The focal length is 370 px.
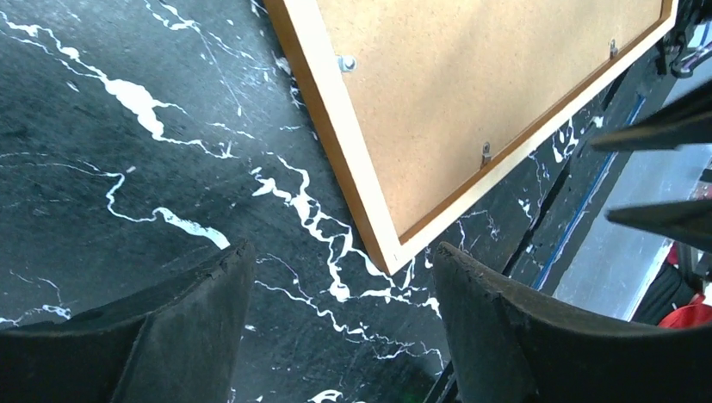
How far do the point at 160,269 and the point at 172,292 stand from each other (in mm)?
98

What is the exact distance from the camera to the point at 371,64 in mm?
201

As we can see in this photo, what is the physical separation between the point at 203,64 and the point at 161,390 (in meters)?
0.133

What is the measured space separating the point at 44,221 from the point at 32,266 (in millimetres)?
19

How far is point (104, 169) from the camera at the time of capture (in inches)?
5.89

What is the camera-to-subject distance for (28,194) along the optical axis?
0.449 ft

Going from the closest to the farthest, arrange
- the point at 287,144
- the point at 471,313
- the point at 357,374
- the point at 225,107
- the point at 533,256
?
the point at 471,313
the point at 225,107
the point at 287,144
the point at 357,374
the point at 533,256

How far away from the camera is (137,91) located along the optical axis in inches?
5.86

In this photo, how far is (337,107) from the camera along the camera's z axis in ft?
0.607

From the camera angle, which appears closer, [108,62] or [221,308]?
[221,308]

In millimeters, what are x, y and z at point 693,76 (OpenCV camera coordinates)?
(490, -182, 545)

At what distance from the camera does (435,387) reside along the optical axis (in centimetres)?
37.0

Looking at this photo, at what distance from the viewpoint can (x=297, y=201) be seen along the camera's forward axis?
21.0 cm

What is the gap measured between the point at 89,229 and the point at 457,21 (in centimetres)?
22.7

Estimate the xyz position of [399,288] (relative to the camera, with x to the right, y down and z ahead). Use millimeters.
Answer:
(34, 68, 288)

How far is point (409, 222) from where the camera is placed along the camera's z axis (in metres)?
0.254

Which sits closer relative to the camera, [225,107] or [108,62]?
[108,62]

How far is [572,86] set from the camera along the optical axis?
337 mm

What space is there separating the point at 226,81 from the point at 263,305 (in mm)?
125

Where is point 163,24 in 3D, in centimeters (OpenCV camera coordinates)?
(-7.8, -7.1, 14.8)

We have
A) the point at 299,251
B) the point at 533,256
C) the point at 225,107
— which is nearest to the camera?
the point at 225,107

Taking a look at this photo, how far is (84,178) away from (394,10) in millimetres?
169

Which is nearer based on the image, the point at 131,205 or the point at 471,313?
the point at 471,313
